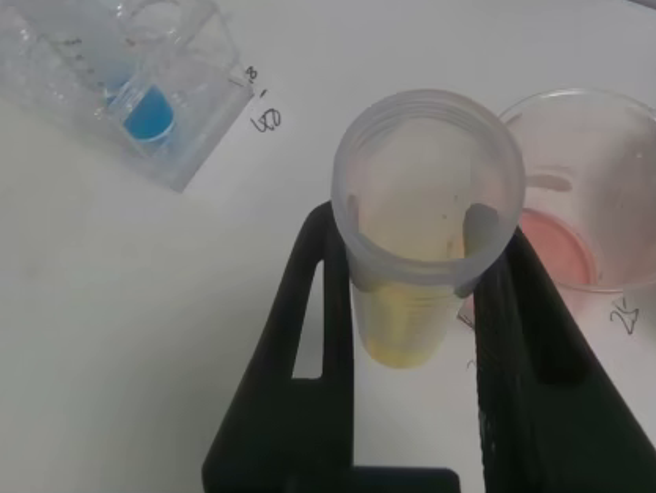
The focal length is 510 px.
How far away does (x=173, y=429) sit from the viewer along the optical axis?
262mm

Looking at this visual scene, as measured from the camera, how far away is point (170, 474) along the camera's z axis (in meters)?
0.254

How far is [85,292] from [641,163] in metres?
0.287

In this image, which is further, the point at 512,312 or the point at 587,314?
the point at 587,314

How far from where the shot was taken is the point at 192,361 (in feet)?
0.899

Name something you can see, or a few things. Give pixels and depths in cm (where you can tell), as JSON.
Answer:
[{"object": "tube", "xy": [150, 114], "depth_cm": 28.4}, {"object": "beaker", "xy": [608, 192]}, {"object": "rack", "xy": [41, 27], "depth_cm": 22.6}]

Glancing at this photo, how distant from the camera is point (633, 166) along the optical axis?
0.200 meters

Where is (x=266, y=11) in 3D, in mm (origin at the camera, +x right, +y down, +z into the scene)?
(-42, -165, 362)

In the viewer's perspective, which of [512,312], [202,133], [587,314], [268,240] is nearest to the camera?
[512,312]

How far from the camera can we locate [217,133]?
0.324 metres

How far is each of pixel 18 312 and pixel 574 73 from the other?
0.361m

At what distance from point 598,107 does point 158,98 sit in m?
0.217

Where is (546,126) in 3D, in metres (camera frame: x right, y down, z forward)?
(0.091, -0.049, 0.204)

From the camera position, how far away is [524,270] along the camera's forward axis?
9.6cm

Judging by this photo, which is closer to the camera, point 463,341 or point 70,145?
point 463,341

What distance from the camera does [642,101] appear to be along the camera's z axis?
0.979ft

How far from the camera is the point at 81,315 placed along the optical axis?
29.2cm

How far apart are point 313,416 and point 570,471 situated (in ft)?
0.119
